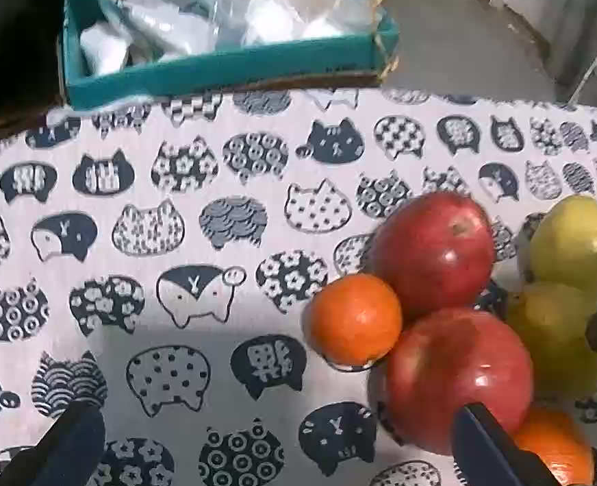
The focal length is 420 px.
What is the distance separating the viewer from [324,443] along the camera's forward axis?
19.3 centimetres

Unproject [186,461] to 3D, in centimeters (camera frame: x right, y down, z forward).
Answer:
(-5.2, 10.2, 17.4)

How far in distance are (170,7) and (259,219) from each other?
29.8cm

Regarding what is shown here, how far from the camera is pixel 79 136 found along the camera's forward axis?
0.24 meters

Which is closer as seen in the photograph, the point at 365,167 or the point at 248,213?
the point at 248,213

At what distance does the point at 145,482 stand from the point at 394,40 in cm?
46.0

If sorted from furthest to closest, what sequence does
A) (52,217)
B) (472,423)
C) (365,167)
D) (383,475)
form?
(365,167)
(52,217)
(383,475)
(472,423)

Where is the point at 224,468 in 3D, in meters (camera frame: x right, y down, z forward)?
(-0.034, 0.106, 0.177)

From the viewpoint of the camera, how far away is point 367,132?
28.9 centimetres

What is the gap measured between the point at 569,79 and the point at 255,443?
1.48 m

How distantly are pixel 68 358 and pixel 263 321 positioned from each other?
105mm

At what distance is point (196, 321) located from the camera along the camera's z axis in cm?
21.4

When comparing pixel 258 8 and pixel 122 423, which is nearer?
pixel 122 423

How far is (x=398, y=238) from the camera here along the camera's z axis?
8.40 inches

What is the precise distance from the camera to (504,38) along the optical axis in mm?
1271

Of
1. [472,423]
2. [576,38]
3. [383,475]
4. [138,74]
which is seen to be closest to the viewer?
[472,423]

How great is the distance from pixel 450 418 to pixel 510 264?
0.513ft

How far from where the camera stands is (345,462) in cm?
18.9

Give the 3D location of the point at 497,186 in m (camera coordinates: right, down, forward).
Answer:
(0.156, -0.047, 0.302)

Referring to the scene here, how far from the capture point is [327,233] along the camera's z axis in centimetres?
25.7

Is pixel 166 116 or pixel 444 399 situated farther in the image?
pixel 166 116

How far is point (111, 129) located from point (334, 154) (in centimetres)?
14.9

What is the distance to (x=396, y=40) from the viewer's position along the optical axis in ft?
1.39
